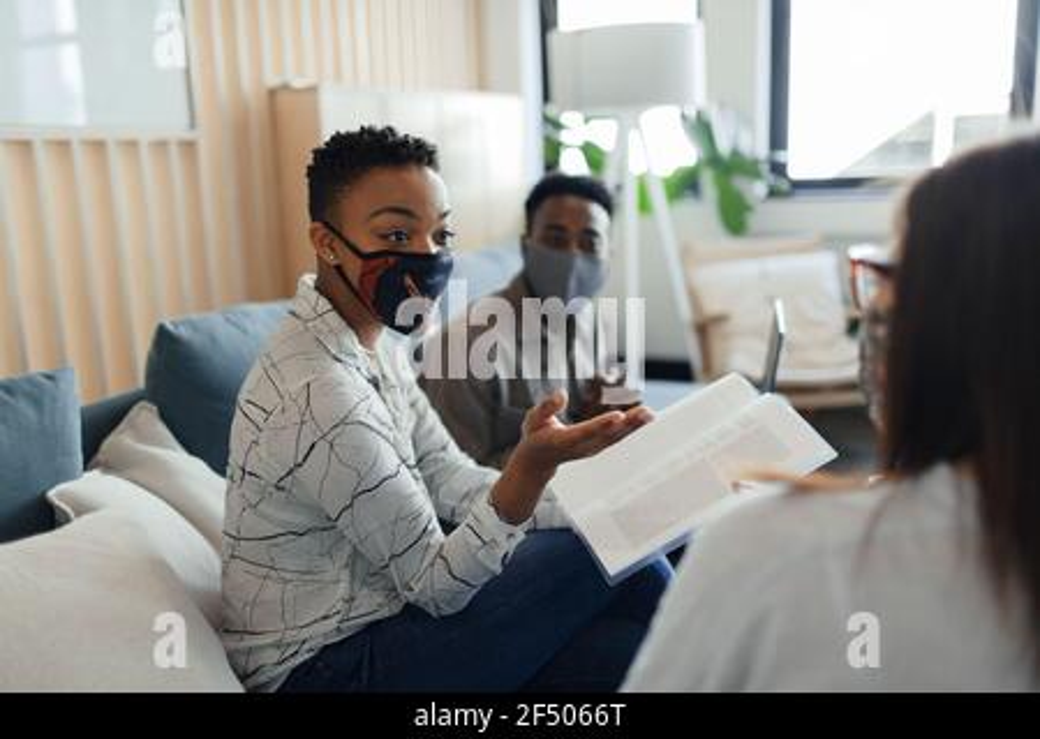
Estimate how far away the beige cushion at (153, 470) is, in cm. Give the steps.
Opposite edges: (95, 454), (222, 540)
True size ≈ 24.5 cm
Apparent size = √((222 - 95)² + (540 - 454)²) = 153 px
Focal length ≈ 930 px
Distance = focal length · true size / apparent size = 930 · 24.5 / 153 = 148.9 cm
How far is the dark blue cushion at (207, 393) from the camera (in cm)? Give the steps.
Opposite edges: (287, 301), (219, 473)
True size ≈ 32.6 cm
Apparent size = √((287 - 219)² + (473 - 301)²) = 185 px
Distance = focal length · true size / apparent size = 930 · 32.6 / 185 = 163.9 cm
